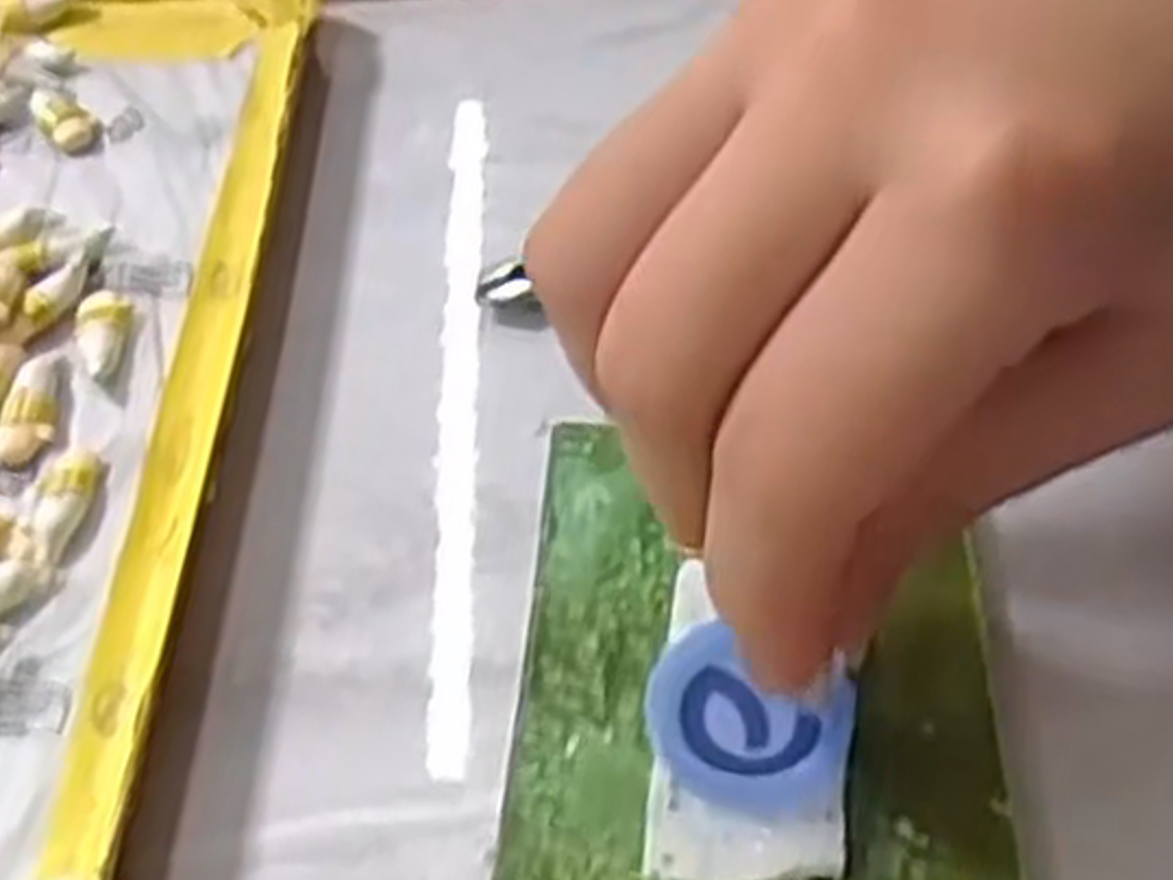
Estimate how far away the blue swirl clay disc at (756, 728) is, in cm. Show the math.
Edges: (644, 714), (856, 714)
True span ≈ 2.8 cm
Apparent span = 856 - 644 = 212 px
Focal length ≈ 1590 px
Depth = focal length × true span / apparent span = 1590 × 2.8 / 212 = 21.0 cm
